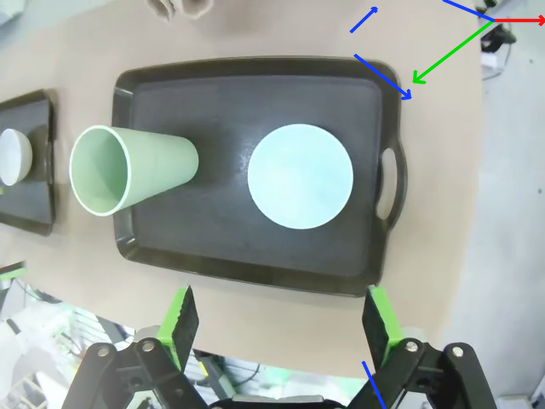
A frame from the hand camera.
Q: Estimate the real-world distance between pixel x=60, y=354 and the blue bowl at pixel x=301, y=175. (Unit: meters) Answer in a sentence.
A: From pixel x=60, y=354 to the blue bowl at pixel x=301, y=175 it is 0.948 m.
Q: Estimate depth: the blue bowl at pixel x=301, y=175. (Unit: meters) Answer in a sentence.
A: From where the picture was taken, the blue bowl at pixel x=301, y=175 is about 0.328 m away.
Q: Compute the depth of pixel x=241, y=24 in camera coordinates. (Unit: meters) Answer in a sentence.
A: The depth of pixel x=241, y=24 is 0.358 m.
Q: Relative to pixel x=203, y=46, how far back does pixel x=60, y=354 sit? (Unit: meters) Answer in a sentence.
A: Subtracting the depth of pixel x=203, y=46 from that of pixel x=60, y=354 gives 0.356 m.
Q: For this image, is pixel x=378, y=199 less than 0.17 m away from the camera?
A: No
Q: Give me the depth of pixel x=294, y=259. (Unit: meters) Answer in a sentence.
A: Measured from the camera, pixel x=294, y=259 is 0.404 m away.
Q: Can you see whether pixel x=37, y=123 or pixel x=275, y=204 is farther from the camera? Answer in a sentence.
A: Seen from the camera, of pixel x=37, y=123 and pixel x=275, y=204 the further one is pixel x=37, y=123.
